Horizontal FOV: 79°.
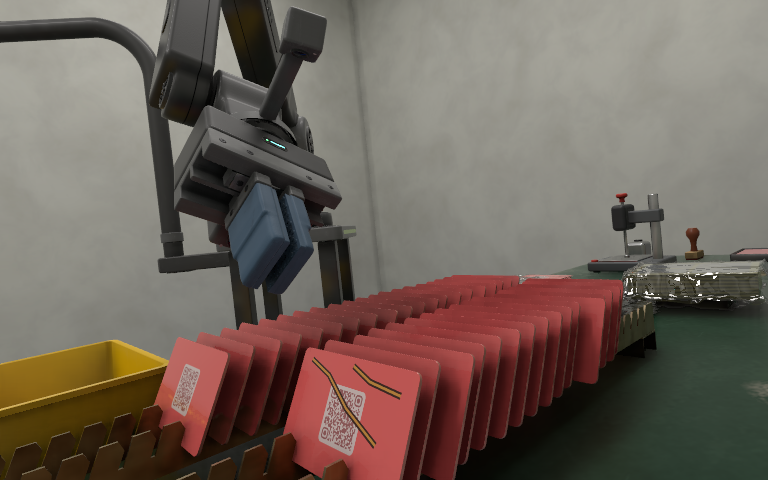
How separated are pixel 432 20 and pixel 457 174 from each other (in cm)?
96.5

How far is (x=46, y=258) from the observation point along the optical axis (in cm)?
213.1

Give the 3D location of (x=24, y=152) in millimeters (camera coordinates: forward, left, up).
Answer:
(2096, 1623, 395)

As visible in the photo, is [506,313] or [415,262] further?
[415,262]

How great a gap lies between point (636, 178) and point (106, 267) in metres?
2.542

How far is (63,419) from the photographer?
30.3 cm

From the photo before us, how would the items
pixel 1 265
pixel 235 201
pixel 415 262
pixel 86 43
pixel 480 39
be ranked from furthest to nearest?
pixel 415 262 > pixel 480 39 > pixel 86 43 > pixel 1 265 > pixel 235 201

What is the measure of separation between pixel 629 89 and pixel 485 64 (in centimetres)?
81.6

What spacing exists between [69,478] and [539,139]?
247.2cm

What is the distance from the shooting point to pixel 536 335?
262 millimetres

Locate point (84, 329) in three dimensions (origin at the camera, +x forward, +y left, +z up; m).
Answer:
(2.215, 1.429, -0.427)

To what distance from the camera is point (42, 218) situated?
2.128 m

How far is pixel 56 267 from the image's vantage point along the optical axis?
2154mm

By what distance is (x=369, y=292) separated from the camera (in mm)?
3386

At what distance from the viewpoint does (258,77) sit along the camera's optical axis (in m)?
0.649

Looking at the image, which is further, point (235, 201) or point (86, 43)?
point (86, 43)

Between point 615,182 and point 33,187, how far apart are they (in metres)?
2.667

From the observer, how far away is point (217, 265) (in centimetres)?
78.5

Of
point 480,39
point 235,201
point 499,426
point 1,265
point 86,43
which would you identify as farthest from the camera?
point 480,39

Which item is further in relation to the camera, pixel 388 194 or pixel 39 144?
pixel 388 194

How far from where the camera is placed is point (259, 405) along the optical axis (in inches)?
10.41

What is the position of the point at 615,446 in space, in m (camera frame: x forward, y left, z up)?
(0.270, -0.134, -0.120)

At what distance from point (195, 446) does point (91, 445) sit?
0.232ft
